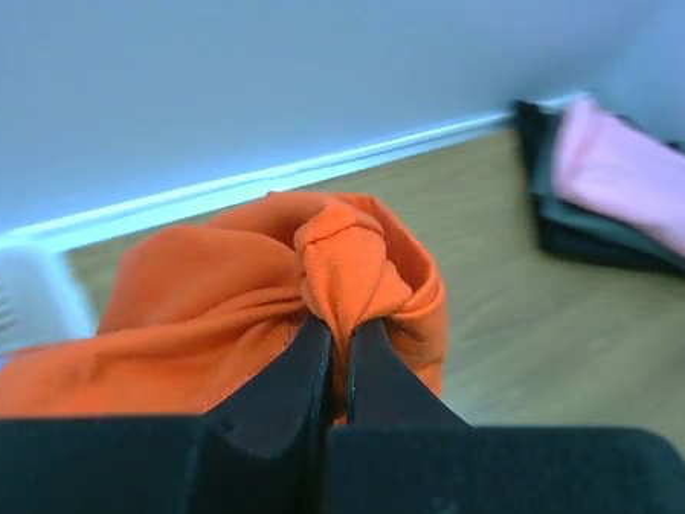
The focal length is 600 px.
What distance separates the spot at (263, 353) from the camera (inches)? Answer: ~5.7 inches.
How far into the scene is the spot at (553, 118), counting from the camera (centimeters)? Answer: ~78.5 centimeters.
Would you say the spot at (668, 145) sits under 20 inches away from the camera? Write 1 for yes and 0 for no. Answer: 0
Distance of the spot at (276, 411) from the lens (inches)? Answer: ~3.2 inches.
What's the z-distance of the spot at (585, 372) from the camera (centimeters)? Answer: ~62.7 centimeters.
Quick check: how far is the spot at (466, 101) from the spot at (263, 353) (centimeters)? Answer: ~68.4 centimeters.
